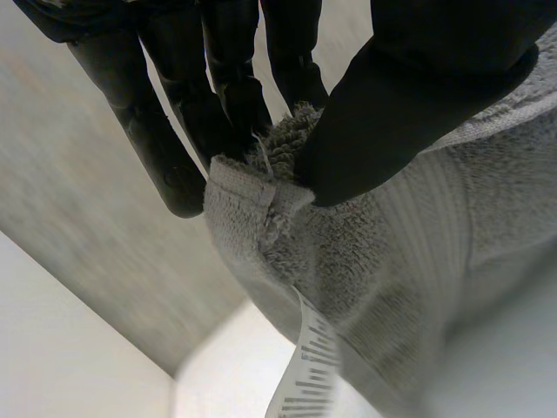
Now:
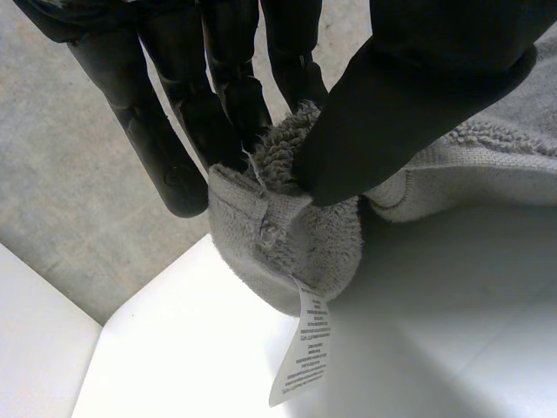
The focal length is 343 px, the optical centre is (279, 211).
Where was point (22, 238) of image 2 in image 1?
[102, 300]
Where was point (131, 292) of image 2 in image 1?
[196, 343]
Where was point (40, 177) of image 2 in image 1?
[117, 245]
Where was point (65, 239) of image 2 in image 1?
[138, 298]
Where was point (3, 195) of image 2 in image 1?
[87, 263]
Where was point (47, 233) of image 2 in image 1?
[123, 294]
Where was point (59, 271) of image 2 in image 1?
[132, 326]
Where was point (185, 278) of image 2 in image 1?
[250, 329]
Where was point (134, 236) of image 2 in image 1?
[197, 291]
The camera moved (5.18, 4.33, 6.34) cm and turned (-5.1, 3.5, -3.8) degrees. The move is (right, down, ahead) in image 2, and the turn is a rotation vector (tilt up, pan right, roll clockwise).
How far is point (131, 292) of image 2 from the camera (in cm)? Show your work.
Match in image 1: (196, 343)
Lens distortion: small
Without the rotation = (196, 343) rotated by (5.1, -3.5, 3.8) degrees = (169, 305)
Shift in x = 169 - 131 = 38 px
Pixels from centre = 169 - 279 = -110 px
Depth = (focal length * move right - pixels from centre * move ahead) / shift = (343 * 5.18 - (-110) * 6.34) / 38 = (1776.74 - (-697.4)) / 38 = 2474.14 / 38 = 65.1 cm
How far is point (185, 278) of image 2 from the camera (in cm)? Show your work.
Match in image 1: (250, 329)
Lens distortion: small
Without the rotation = (250, 329) rotated by (5.1, -3.5, 3.8) degrees = (223, 294)
Shift in x = 223 - 185 = 38 px
Pixels from centre = 223 - 279 = -56 px
Depth = (focal length * move right - pixels from centre * move ahead) / shift = (343 * 5.18 - (-56) * 6.34) / 38 = (1776.74 - (-355.04)) / 38 = 2131.78 / 38 = 56.1 cm
